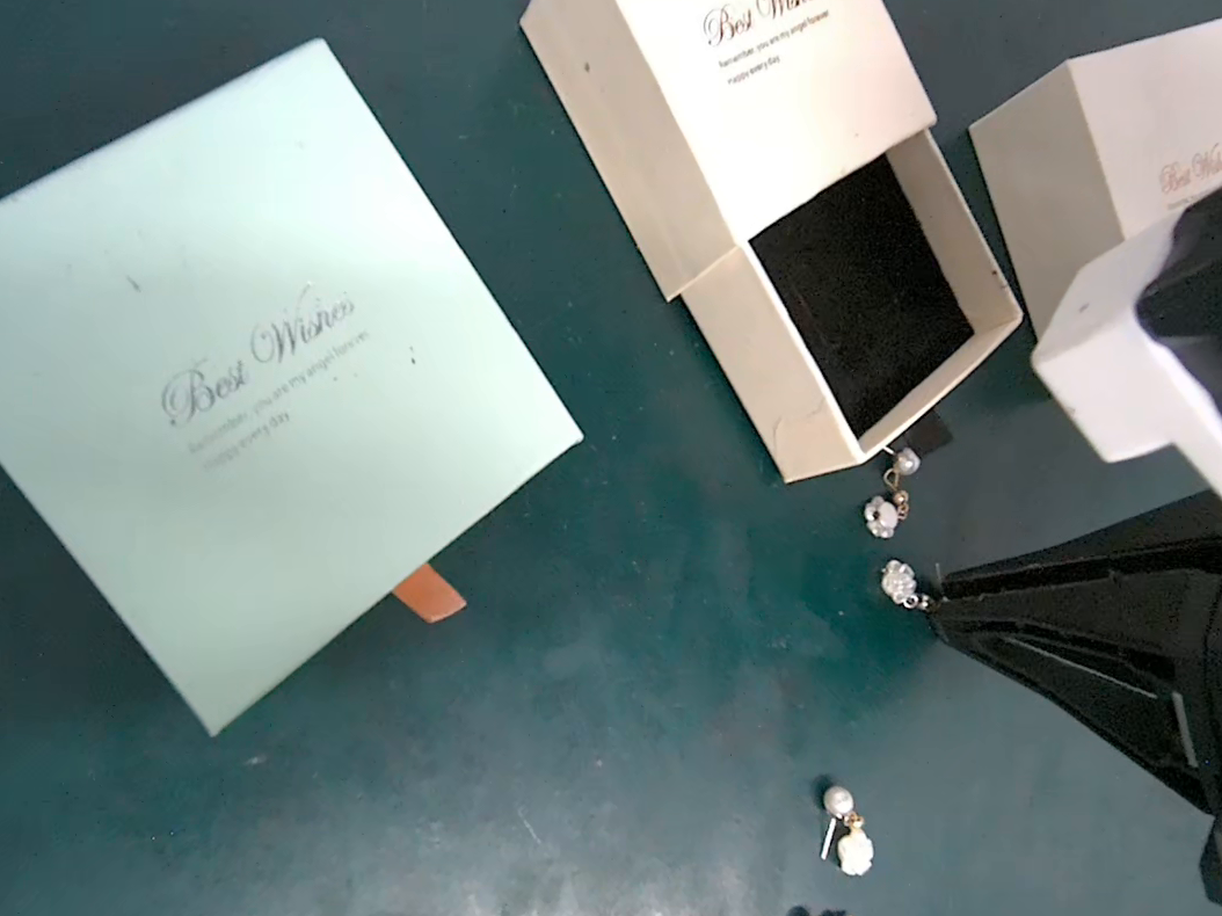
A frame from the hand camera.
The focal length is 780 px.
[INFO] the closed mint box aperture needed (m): 0.089
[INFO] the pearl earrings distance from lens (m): 0.222
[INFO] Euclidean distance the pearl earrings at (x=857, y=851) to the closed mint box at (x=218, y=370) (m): 0.200
